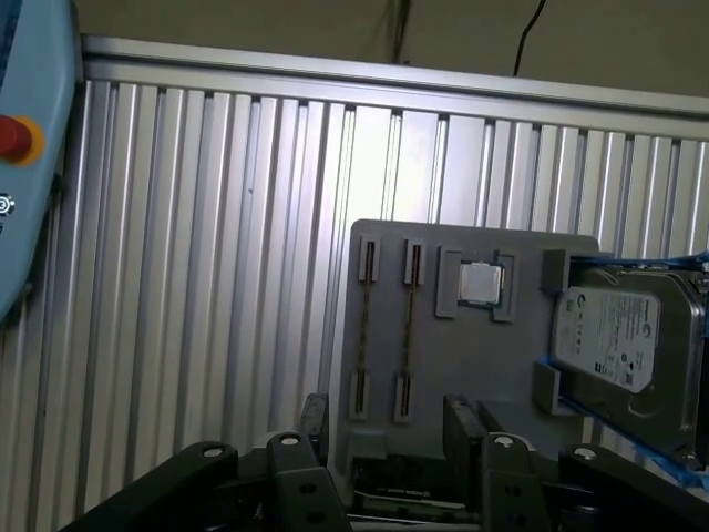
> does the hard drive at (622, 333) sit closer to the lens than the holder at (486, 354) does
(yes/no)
Yes.
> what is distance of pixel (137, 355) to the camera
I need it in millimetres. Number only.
369
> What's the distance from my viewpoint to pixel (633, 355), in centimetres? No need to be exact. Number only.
26
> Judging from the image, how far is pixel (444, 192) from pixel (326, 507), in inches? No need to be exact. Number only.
12
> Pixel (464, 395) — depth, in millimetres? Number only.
362
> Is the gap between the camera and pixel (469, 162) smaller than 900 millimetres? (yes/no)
Yes.
